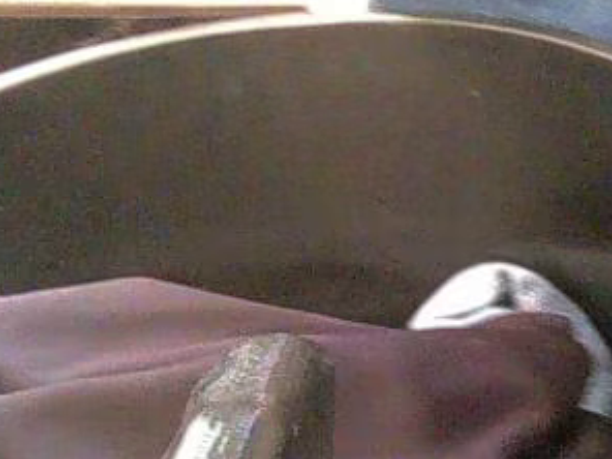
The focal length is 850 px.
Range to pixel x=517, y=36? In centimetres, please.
It's about 32.9 cm away.
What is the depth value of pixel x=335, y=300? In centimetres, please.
About 41.4 cm from the camera.
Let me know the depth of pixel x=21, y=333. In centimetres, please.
27.7 cm, roughly.
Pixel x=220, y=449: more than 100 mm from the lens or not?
No
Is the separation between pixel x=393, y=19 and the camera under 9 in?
No
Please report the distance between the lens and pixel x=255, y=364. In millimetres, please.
The depth is 85 mm.
